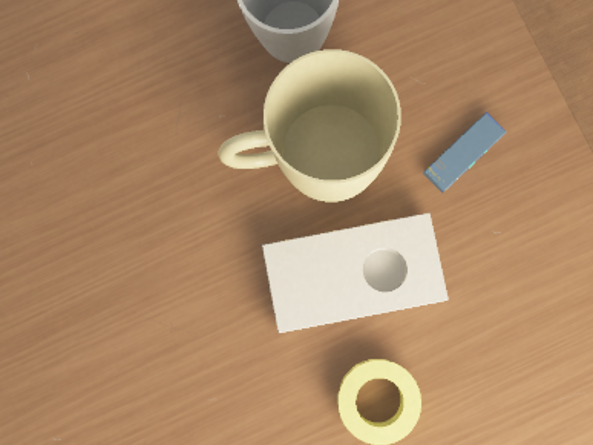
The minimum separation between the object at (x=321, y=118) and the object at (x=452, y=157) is 0.031 m.
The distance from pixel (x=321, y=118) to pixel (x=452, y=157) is 0.098 m.
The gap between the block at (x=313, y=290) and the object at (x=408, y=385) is 0.030 m.
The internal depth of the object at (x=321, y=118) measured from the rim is 0.082 m.
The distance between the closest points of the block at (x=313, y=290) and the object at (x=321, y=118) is 0.021 m.
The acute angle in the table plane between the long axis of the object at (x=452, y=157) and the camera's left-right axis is 43 degrees.
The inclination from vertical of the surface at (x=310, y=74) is 2 degrees.
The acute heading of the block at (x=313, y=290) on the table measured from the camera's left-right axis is 11 degrees.
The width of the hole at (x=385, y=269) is 0.030 m.
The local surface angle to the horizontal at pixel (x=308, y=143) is 0 degrees.
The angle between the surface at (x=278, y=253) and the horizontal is 0 degrees.
